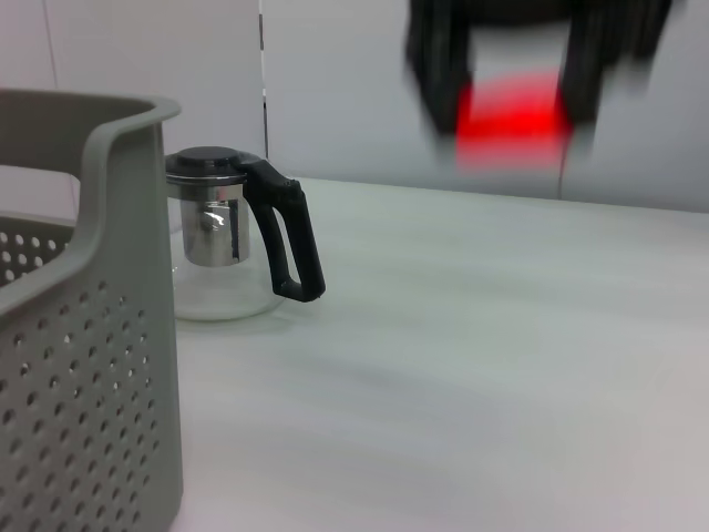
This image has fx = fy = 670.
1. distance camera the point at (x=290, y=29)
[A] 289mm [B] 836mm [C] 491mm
[B] 836mm
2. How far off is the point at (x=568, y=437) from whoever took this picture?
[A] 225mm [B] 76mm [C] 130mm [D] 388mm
[D] 388mm
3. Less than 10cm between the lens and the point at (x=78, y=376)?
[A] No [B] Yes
[A] No
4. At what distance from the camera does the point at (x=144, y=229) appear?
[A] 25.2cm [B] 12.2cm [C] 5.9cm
[A] 25.2cm
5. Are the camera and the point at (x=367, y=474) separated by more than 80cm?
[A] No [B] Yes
[A] No
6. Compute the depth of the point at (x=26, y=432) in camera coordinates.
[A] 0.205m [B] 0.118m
[A] 0.205m
